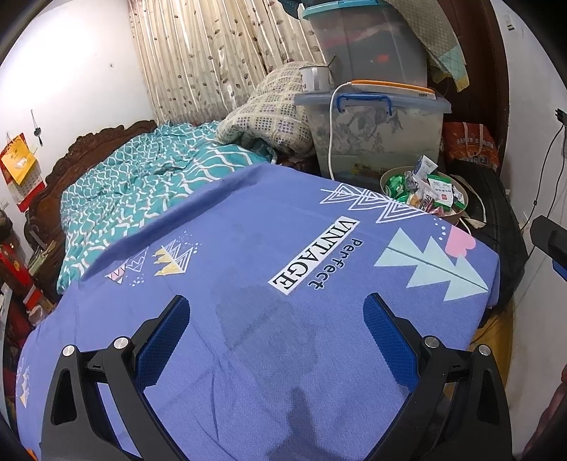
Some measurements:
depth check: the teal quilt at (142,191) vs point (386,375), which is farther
the teal quilt at (142,191)

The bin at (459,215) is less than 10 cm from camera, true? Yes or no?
no

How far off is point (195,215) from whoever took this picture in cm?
51.4 cm

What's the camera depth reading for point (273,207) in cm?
44.1 cm

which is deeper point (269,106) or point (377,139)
point (269,106)

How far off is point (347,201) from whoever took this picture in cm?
39.0 cm

